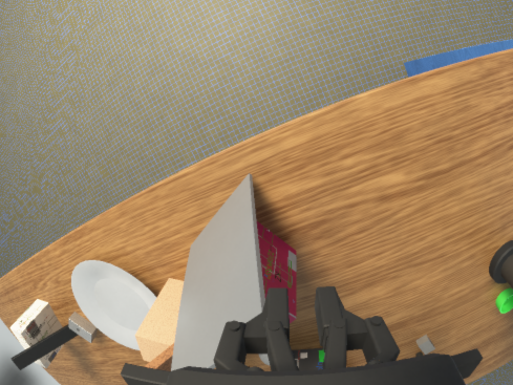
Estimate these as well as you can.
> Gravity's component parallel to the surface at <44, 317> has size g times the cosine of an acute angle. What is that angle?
0°.
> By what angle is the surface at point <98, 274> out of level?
18°.
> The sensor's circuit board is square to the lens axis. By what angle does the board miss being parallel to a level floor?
21°.
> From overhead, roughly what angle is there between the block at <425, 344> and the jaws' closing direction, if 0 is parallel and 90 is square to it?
51°.
